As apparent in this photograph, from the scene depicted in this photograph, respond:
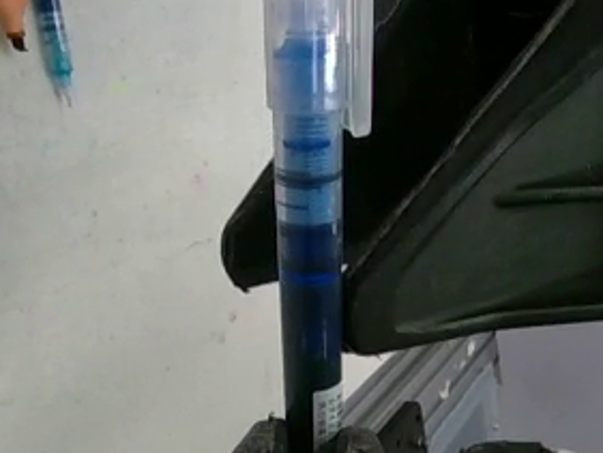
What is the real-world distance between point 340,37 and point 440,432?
0.686m

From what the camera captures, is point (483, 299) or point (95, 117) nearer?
point (483, 299)

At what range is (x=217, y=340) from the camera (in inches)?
18.82

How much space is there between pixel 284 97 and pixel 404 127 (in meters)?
0.071

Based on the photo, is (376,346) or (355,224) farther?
(355,224)

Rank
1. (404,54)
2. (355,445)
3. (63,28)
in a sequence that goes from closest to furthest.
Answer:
(355,445), (404,54), (63,28)

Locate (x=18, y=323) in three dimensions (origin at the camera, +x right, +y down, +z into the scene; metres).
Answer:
(-0.120, 0.042, 0.363)

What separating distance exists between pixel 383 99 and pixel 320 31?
0.222 feet

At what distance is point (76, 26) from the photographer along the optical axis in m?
0.401

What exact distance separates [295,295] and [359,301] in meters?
0.016

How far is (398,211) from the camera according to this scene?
5.47 inches

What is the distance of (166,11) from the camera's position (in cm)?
45.4

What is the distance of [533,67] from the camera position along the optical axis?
0.142 m

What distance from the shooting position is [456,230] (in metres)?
0.138

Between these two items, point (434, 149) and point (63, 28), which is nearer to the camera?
point (434, 149)

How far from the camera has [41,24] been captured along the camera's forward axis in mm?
382

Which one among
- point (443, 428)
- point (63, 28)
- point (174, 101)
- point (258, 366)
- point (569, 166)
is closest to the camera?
point (569, 166)

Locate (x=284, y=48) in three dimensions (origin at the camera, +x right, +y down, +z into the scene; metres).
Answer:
(-0.002, -0.022, 0.108)

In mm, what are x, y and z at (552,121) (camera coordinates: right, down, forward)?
(42, -18, 144)

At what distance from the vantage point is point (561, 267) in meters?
0.155

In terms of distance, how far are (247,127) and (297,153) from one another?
40.4 centimetres

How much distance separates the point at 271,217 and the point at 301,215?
1.89 inches

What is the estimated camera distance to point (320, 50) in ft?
0.353
